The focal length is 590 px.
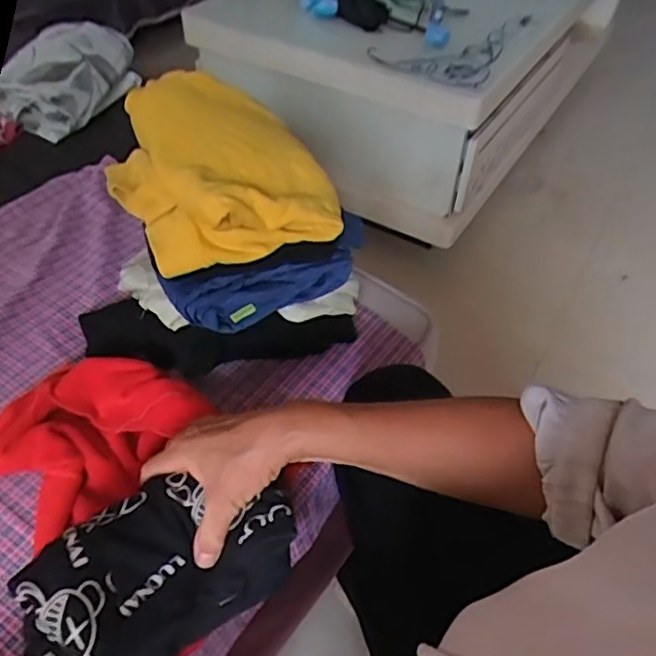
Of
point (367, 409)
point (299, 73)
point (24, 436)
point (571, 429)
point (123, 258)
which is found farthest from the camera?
point (299, 73)

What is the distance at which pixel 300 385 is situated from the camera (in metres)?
0.637

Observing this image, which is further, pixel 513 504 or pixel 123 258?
pixel 123 258

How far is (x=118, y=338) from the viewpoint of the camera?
2.044 feet

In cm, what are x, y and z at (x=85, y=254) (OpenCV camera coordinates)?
(-31.4, -9.5, 77.1)

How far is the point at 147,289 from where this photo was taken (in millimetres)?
601

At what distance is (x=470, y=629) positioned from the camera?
0.291 metres

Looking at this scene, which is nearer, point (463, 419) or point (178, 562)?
point (463, 419)

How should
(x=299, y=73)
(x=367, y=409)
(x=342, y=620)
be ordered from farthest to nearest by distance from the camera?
(x=299, y=73)
(x=342, y=620)
(x=367, y=409)

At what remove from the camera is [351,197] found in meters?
1.562

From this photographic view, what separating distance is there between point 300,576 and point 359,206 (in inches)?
40.99

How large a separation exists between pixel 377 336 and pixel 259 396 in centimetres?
16.5

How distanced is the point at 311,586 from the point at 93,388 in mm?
392

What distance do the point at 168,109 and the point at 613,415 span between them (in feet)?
1.526

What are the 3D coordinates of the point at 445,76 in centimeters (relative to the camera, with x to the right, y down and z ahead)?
(23.6, -50.4, 119.2)

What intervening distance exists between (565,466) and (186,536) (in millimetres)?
269

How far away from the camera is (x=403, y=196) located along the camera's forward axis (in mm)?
1309

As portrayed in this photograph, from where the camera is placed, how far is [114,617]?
0.387m

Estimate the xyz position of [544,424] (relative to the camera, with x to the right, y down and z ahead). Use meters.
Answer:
(0.136, 0.060, 0.373)

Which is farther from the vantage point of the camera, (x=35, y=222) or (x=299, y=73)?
(x=299, y=73)

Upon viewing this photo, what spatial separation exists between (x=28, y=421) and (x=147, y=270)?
0.585 feet

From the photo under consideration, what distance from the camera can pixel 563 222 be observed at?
1.313m

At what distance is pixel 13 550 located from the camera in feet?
1.632
